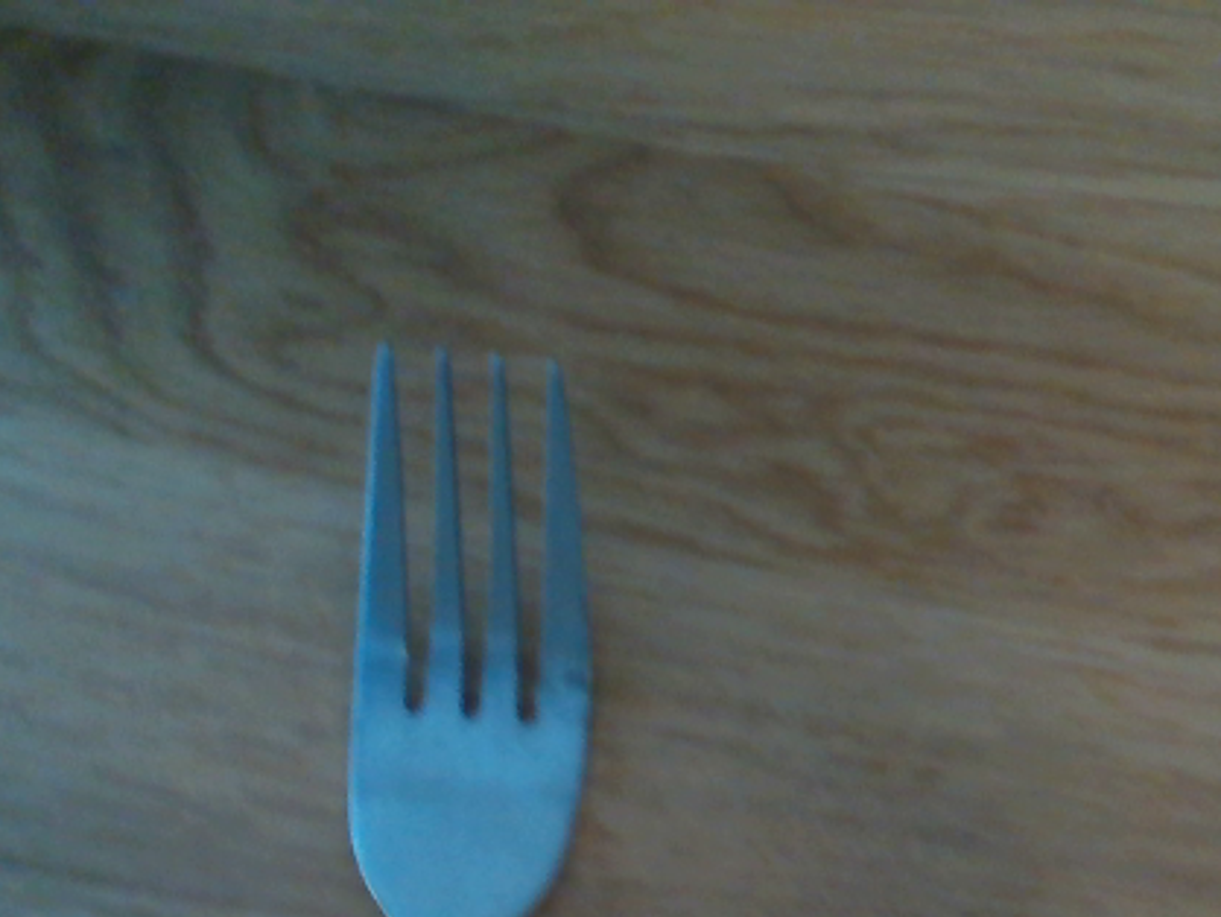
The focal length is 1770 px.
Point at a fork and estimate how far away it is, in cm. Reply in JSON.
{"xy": [454, 845], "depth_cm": 20.3}
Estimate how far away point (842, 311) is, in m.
0.220
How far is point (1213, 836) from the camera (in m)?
0.203
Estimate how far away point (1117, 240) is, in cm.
22.1
